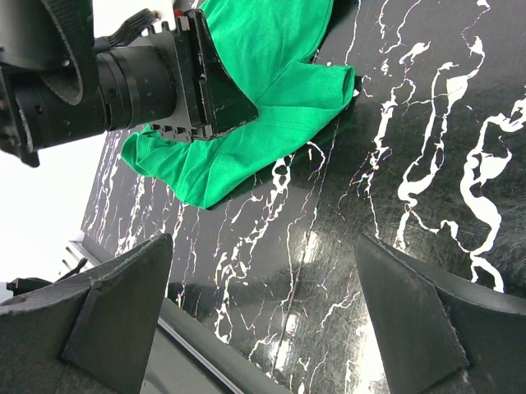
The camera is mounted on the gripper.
Query: What's the horizontal offset of the green fabric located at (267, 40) from the tool tip in this view? (Unit: mm) Roughly is fine. Return JSON. Use signs: + is right.
Result: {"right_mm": 4}
Query: how much further does the gripper need to advance to be level with the green fabric
(Unit: mm) Roughly is fine. Return JSON.
Result: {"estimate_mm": 271}
